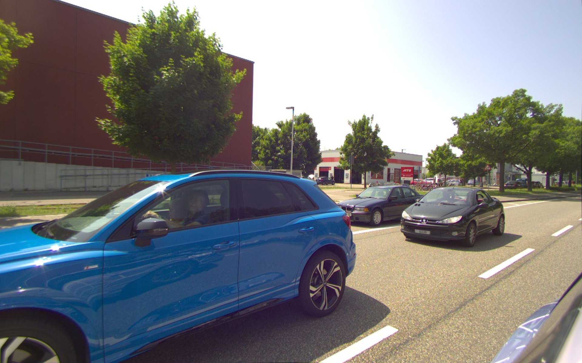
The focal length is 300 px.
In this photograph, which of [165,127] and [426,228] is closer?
[426,228]

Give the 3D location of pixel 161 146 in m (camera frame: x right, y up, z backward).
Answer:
(-4.84, 1.18, -11.60)

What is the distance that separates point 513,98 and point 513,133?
3.54m

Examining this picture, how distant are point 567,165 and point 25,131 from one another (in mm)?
65418

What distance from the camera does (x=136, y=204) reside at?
7.53 ft

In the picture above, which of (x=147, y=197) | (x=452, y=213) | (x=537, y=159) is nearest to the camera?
(x=147, y=197)

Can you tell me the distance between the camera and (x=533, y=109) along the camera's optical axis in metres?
31.1

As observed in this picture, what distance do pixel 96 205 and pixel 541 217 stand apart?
16009mm

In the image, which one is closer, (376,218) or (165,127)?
(376,218)

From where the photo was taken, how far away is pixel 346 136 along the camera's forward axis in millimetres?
36017

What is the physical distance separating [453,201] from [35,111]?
78.2 ft

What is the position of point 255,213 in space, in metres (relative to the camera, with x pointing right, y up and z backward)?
(-0.41, -0.45, -3.97)

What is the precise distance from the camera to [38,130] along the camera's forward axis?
1932 centimetres

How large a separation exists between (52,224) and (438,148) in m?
55.6

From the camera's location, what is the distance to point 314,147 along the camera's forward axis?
37.1 m

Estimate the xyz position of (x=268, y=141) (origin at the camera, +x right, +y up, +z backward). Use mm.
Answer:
(-2340, 4503, -38411)

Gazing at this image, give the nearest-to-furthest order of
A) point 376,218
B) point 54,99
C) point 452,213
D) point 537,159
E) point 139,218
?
point 139,218 < point 452,213 < point 376,218 < point 54,99 < point 537,159

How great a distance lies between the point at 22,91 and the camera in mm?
18775

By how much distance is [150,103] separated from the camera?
10802 mm

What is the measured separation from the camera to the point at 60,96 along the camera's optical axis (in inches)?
787

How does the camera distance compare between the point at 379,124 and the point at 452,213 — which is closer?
the point at 452,213

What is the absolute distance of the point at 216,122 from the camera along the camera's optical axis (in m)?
13.2

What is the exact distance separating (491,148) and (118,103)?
3504 centimetres
